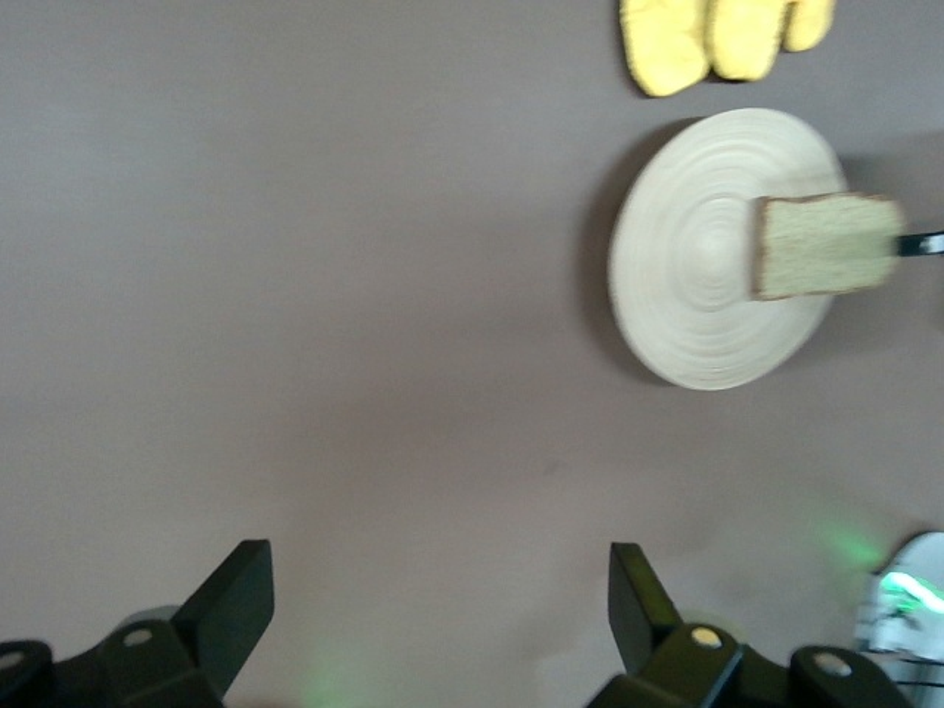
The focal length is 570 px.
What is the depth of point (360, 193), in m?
0.523
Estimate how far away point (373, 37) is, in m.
0.489
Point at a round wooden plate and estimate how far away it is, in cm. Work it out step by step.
Pixel: (689, 317)
Edges: (705, 388), (742, 109)
Size in pixels = √((742 − 705)² + (388 − 109)²) = 281 px
Actual size ≈ 29.5 cm
Depth = focal length × actual size / size in pixels = 570 × 29.5 / 281 = 59.8 cm
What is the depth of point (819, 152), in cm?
60.7
